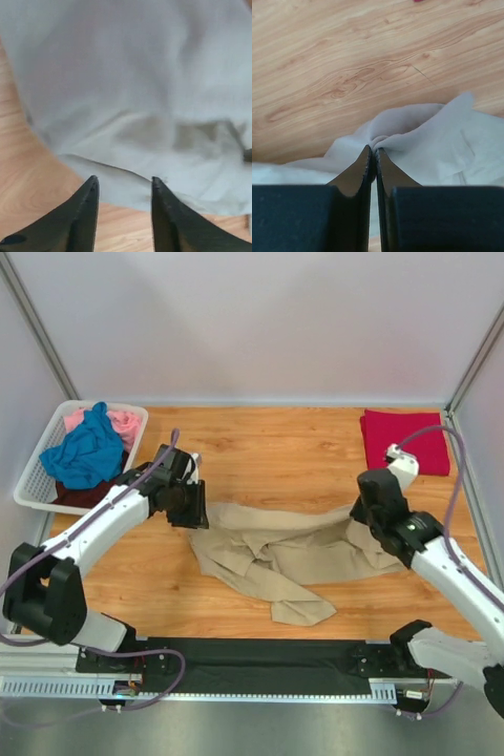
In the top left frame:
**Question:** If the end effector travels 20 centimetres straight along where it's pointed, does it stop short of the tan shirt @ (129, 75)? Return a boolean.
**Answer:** False

